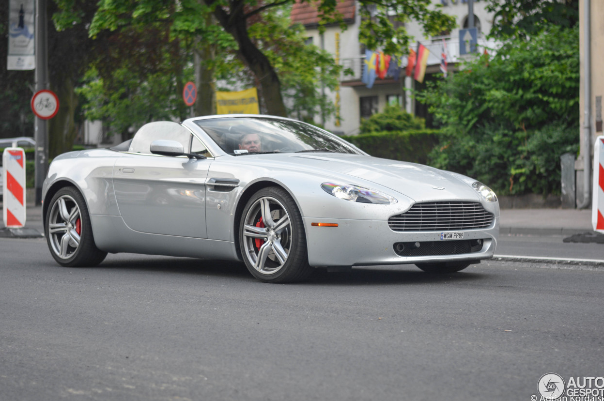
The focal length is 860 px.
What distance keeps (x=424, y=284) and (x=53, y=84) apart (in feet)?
77.7

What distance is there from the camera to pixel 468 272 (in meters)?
7.37

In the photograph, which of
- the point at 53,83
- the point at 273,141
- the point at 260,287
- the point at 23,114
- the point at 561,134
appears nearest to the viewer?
the point at 260,287

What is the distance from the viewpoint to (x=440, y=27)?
22.0 meters

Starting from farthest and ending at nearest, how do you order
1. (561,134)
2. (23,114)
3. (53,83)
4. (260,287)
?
(23,114) > (53,83) > (561,134) > (260,287)

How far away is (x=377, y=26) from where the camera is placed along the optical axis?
881 inches

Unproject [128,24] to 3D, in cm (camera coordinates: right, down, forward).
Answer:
(-404, -409, 1998)

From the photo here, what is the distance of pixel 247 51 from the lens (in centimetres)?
1904

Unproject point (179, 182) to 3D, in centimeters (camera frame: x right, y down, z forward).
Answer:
(-103, -15, 727)

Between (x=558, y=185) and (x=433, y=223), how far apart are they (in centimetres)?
1263

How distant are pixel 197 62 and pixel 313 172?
19.2 m

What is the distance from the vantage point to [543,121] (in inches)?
733

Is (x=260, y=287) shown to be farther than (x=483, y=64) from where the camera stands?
No

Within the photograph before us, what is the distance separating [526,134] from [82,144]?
48.5 m

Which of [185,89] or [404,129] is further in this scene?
[404,129]

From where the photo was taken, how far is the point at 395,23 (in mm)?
39310

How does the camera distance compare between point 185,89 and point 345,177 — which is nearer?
point 345,177

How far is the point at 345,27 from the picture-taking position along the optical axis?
22369 millimetres

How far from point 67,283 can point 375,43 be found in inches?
646

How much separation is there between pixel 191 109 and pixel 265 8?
411 cm

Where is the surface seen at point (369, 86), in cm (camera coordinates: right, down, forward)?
(291, -492, 3712)

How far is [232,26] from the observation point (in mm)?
19002

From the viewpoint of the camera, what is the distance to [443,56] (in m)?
32.9
